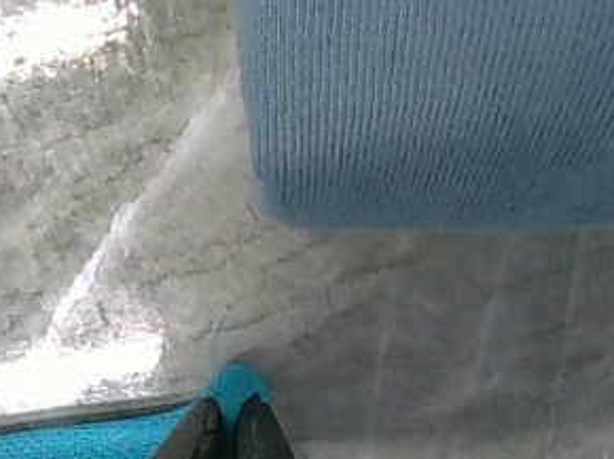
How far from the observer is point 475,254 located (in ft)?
0.455

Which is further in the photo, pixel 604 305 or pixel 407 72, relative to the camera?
pixel 604 305

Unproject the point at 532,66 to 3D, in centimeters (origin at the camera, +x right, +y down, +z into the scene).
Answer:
(1.8, -1.3, 7.1)

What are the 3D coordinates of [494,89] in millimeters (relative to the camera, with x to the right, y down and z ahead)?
(16, -12, 72)

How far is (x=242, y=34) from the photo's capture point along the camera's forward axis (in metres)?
0.071

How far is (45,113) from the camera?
0.133m

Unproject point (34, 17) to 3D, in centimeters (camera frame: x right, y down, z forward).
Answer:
(-4.2, -3.2, 12.9)

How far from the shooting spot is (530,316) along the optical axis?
0.142 metres

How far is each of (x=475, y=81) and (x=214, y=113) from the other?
2.66 inches

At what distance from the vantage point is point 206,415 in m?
0.131

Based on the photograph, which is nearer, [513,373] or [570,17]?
[570,17]

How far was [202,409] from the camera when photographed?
13.6 centimetres

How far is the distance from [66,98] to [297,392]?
63 millimetres

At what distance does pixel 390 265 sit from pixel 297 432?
0.118 feet

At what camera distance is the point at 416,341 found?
0.143 meters

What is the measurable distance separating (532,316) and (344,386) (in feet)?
0.112

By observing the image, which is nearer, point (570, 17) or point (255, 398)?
point (570, 17)

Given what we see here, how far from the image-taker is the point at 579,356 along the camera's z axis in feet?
0.471

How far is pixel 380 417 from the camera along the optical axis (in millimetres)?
148

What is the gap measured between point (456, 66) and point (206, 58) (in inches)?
2.62

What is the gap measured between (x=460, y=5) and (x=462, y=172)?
17 millimetres
